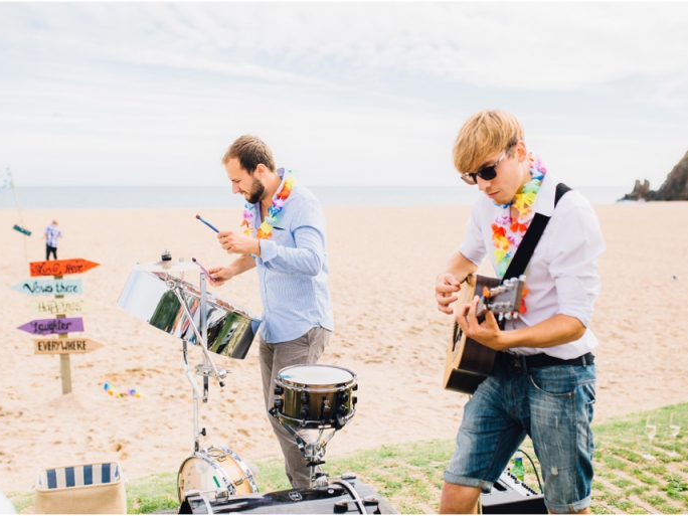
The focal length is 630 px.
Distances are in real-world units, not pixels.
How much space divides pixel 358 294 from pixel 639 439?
22.1 ft

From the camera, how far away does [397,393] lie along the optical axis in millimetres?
6479

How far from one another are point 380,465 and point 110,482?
5.54 ft

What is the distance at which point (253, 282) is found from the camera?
11.7 metres

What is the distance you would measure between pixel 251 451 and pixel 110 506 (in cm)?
189

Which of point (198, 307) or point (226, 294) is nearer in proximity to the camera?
point (198, 307)

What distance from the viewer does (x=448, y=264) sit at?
242cm

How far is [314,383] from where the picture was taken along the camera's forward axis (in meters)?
2.48

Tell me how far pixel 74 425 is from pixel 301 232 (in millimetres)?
3510

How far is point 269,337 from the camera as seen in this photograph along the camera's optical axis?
10.1ft

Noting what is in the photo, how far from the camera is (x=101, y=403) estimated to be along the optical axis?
19.3ft

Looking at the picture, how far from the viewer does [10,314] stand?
29.1 ft

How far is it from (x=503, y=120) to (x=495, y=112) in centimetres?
4

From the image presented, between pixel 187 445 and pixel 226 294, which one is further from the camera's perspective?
pixel 226 294

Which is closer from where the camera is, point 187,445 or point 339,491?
point 339,491

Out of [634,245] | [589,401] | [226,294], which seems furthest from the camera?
[634,245]

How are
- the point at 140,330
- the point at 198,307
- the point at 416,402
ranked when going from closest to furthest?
the point at 198,307 < the point at 416,402 < the point at 140,330

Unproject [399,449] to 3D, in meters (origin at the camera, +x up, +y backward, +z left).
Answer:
(-1.39, -4.59, -0.41)

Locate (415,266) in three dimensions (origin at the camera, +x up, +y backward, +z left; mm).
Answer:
(-182, -14203, -1618)

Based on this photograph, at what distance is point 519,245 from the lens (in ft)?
6.65

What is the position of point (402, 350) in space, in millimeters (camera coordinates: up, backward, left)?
(-1173, -7987, -745)

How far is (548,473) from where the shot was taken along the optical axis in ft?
6.65

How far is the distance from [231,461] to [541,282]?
5.98 ft
